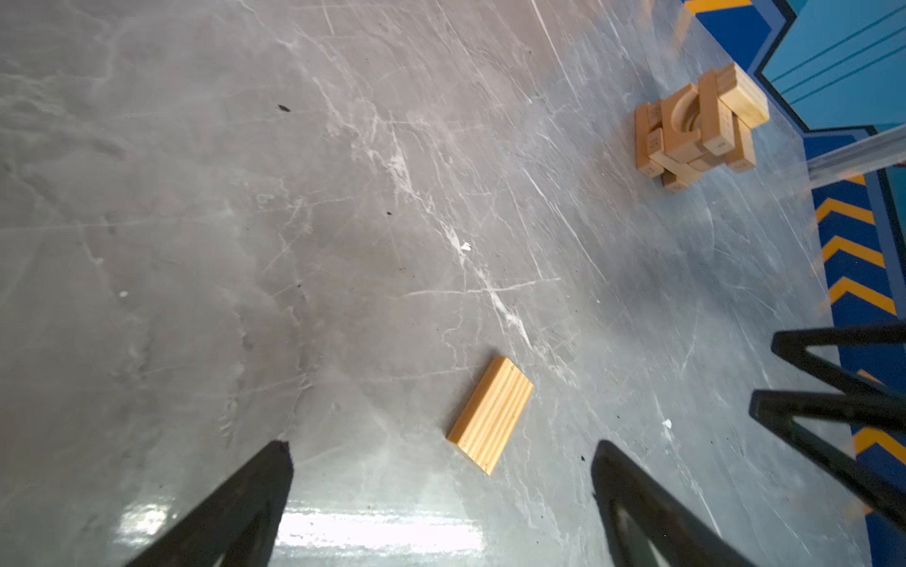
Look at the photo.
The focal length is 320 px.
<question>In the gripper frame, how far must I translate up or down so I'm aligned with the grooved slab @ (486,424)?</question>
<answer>2.9 in down</answer>
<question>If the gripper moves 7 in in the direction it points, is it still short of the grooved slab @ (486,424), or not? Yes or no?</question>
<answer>no</answer>
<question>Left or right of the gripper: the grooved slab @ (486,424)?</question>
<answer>right</answer>
